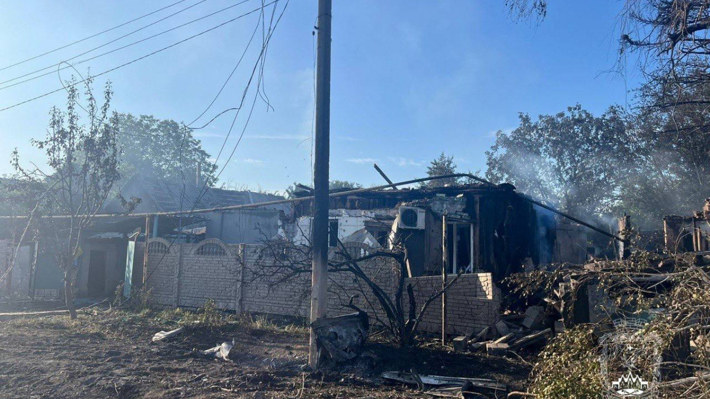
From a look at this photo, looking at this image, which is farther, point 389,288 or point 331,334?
point 389,288

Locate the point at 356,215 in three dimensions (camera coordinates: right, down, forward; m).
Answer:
(0.05, 0.56, 16.55)

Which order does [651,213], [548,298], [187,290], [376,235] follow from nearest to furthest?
1. [548,298]
2. [187,290]
3. [376,235]
4. [651,213]

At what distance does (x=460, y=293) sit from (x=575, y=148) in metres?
25.6

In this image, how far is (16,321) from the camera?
1145 centimetres

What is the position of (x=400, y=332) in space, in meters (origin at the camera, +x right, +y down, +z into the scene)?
(0.84, 2.45, 8.72)

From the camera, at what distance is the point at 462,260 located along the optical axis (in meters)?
15.2

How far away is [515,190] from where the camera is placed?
15.4 m

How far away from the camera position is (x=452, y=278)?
9.69m

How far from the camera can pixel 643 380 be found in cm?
393

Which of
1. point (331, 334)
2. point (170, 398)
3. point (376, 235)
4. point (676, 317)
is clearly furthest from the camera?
point (376, 235)

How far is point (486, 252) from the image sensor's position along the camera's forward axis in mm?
14922

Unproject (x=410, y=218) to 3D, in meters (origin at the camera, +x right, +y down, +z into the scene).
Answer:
(1.68, 0.57, 14.27)

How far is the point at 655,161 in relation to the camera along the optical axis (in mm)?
23516

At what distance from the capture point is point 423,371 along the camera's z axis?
23.5 feet

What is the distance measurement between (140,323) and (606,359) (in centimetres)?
1010

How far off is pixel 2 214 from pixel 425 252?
74.4 ft

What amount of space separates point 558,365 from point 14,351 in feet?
28.7

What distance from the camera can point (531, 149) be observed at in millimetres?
32906

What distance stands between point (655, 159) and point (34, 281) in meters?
27.5

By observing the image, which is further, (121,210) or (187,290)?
(121,210)

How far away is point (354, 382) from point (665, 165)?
22.3m

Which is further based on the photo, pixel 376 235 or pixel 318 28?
pixel 376 235
